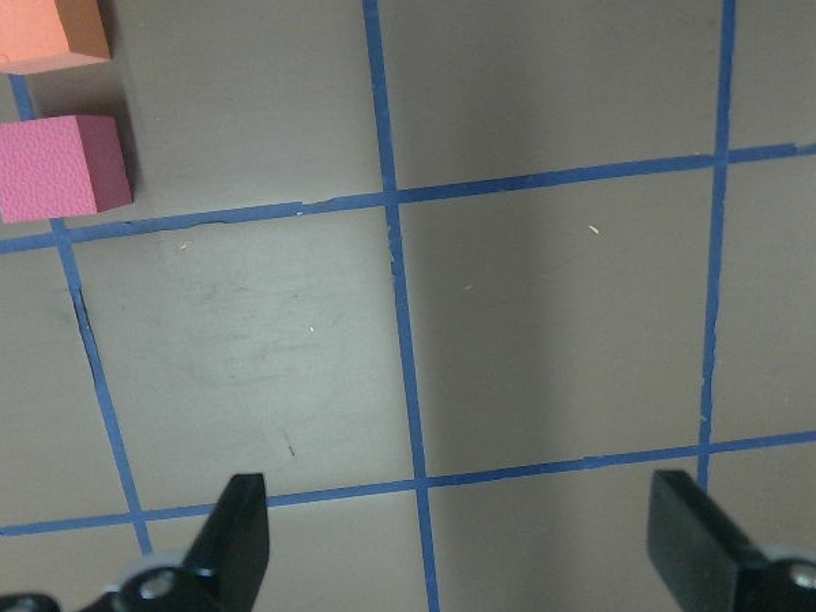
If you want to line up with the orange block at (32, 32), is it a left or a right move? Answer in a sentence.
Aligning the TCP with the orange block at (32, 32) requires a shift to the left.
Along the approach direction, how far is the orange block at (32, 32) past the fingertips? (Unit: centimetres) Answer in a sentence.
Along where the gripper points, the separation between its tips and the orange block at (32, 32) is 24.7 centimetres.
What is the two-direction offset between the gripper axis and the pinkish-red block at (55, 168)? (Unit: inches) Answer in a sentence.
Move the gripper 9.2 inches to the left and 3.3 inches up.
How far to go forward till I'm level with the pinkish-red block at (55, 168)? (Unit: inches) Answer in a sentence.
Ignoring sideways offset, the pinkish-red block at (55, 168) is ahead of the fingertips along the tool axis by 9.7 inches.
